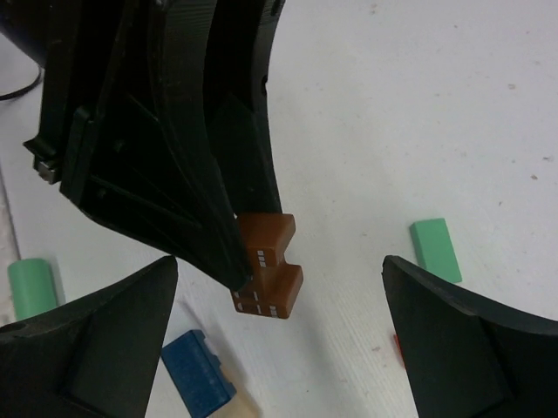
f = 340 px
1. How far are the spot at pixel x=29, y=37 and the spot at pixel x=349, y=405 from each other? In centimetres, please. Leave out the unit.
30.0
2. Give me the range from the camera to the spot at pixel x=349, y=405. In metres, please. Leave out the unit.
0.274
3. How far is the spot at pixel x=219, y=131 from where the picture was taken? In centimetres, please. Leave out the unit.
16.6
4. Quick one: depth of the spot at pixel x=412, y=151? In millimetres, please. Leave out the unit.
341
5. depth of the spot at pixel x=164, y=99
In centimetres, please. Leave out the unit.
10.8
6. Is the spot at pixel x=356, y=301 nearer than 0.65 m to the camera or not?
Yes
